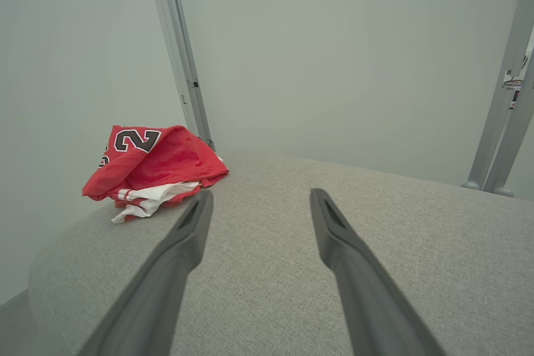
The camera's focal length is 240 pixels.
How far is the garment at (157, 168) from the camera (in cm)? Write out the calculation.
Physical span ~ 18.7 cm
Edge pixels: (105, 152), (210, 185)
Span in the image = sqrt((210 - 105)**2 + (185 - 152)**2) = 110 px
Depth = focal length * physical span / span in the image = 240 * 18.7 / 110 = 40.8 cm
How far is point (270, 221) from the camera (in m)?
0.336
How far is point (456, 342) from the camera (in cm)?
18.0
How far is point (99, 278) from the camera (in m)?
0.310
